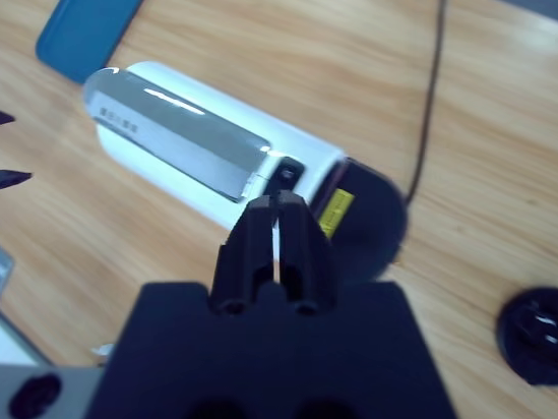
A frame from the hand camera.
When you look at this picture and think about how far things are from the camera, which would you say is nearer, the surface at (314, 111) or the surface at (50, 147)? Answer: surface at (314, 111)
Calculate the distance from the surface at (50, 147) to the surface at (514, 374). Answer in millimetres. Just the number. Answer: 789
Next, the distance between the surface at (314, 111) and the surface at (323, 27). Answer in millimetres. Just the number. Answer: 128
Give me the range from the camera to the surface at (514, 374). Answer in millimetres. Just the number. Answer: 356
When you look at this picture and think about how far things are from the camera, which would you say is nearer, the surface at (27, 302) or the surface at (323, 27)? Answer: surface at (323, 27)
depth from camera for the surface at (74, 305)
Answer in millimetres. Just the number. Answer: 499
